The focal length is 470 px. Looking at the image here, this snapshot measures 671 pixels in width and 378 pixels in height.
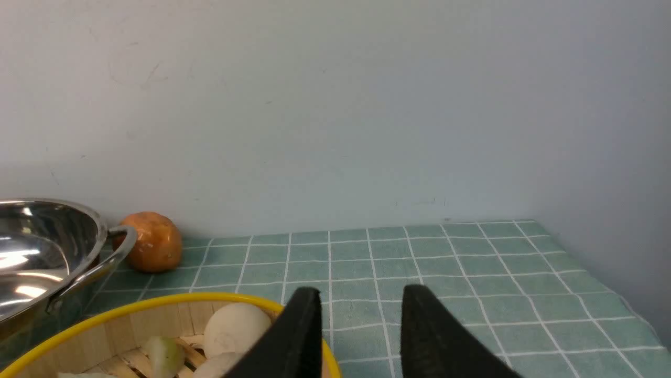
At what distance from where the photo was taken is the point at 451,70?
1.753ft

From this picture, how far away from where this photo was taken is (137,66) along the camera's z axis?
51.5cm

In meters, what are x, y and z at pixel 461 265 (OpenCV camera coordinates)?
(0.127, 0.075, 0.523)

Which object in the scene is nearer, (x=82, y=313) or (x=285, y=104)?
(x=82, y=313)

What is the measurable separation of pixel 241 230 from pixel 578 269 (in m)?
0.395

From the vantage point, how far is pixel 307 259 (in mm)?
549

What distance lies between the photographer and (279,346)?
86mm

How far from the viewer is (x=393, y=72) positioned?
20.95 inches

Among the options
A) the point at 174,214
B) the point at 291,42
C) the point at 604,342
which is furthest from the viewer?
the point at 174,214

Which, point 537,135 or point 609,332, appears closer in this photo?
point 609,332

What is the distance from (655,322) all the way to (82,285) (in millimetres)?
757

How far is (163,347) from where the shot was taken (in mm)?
355

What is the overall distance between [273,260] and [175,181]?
155 mm

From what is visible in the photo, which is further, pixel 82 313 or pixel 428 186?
pixel 428 186

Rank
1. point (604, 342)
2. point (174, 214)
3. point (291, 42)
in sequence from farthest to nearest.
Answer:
point (174, 214) > point (291, 42) > point (604, 342)

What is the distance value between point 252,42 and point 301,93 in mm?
74

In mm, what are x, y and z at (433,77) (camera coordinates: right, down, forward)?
(98, -135, 536)

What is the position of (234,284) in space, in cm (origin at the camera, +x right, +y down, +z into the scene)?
(-11.9, 9.2, 50.7)

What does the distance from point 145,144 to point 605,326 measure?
0.511 metres

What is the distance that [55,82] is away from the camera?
516 millimetres

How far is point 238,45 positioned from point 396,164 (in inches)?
8.85

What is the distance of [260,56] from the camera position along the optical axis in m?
0.518

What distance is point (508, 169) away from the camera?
59.2cm
